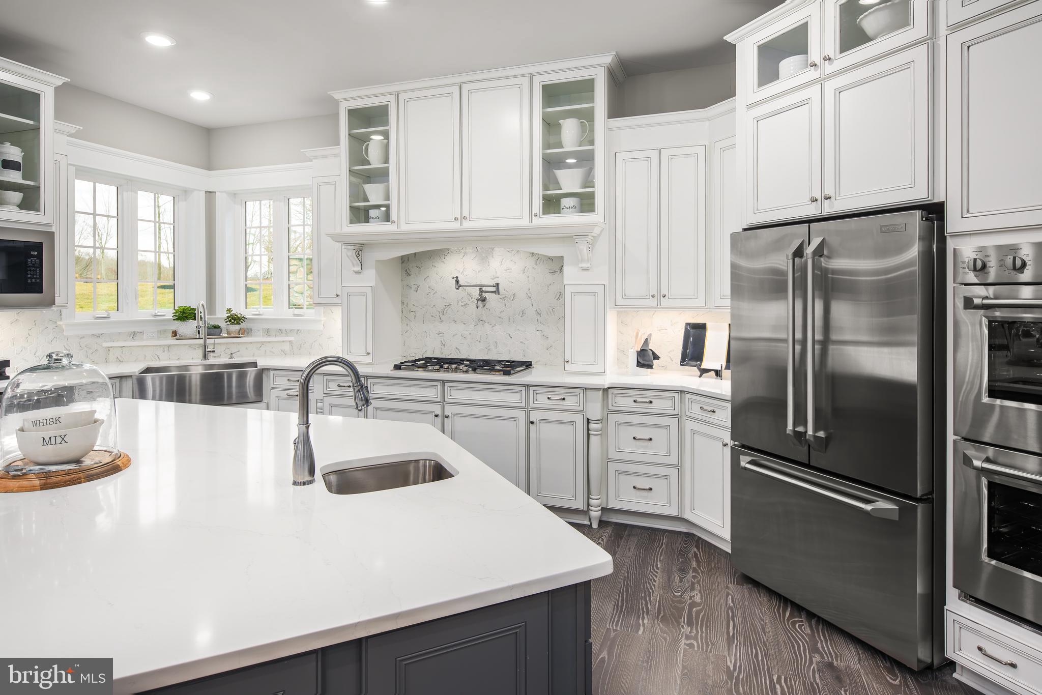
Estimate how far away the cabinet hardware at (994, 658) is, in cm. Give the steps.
Opposite edges: (976, 647), (1017, 667)
Actual size ≈ 15.9 cm
Size in pixels = √((1017 − 976)² + (667 − 647)²) = 46 px
Focal length ≈ 550 px
Distance = focal length × actual size ÷ size in pixels = 550 × 15.9 ÷ 46 = 190.1 cm
